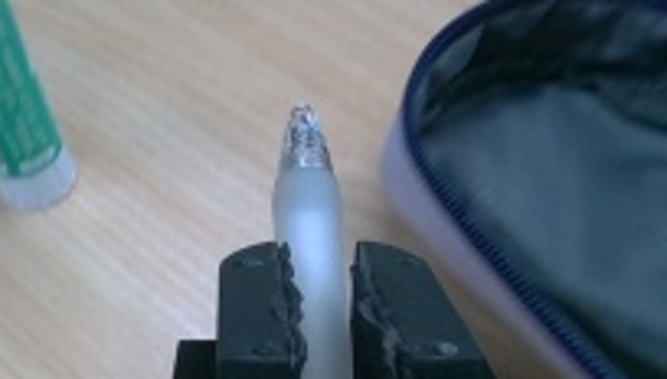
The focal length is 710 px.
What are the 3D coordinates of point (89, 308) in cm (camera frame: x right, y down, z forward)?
(-6.9, 3.3, 19.2)

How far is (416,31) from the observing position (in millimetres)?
279

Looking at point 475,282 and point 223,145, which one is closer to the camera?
point 475,282

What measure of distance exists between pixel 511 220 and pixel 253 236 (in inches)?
2.85

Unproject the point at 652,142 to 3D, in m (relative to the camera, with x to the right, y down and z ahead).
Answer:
(0.092, -0.013, 0.220)

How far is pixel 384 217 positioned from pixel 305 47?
89 millimetres

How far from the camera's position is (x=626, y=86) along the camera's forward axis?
9.20 inches

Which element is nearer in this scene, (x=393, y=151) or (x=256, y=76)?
(x=393, y=151)

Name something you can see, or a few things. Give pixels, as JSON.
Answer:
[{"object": "clear plastic pen", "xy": [308, 210]}]

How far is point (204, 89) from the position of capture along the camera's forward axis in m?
0.258

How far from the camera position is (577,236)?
0.190m

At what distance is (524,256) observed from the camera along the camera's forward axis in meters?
0.181

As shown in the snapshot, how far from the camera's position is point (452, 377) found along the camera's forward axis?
0.076m

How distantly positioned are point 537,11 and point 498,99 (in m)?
0.027

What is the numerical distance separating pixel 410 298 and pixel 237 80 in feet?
0.608

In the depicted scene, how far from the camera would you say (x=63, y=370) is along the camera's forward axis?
0.178 metres

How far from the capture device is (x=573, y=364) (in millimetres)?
141

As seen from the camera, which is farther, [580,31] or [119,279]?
[580,31]
